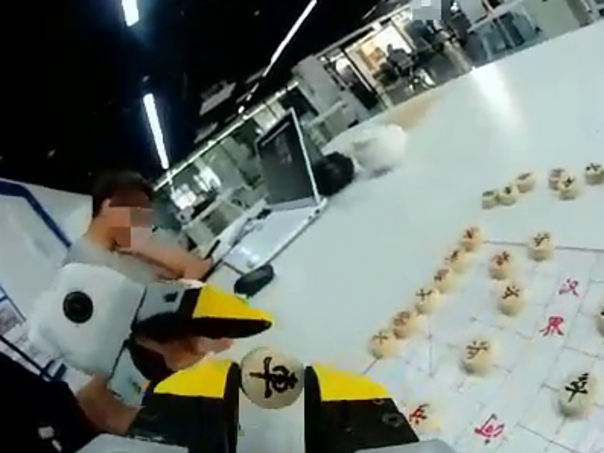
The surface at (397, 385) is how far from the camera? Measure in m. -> about 0.238 meters
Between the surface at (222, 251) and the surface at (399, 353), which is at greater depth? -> the surface at (222, 251)
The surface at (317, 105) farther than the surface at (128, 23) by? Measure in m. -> about 3.865 meters
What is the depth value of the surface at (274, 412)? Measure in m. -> about 0.296 meters
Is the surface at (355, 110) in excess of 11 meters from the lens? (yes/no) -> no
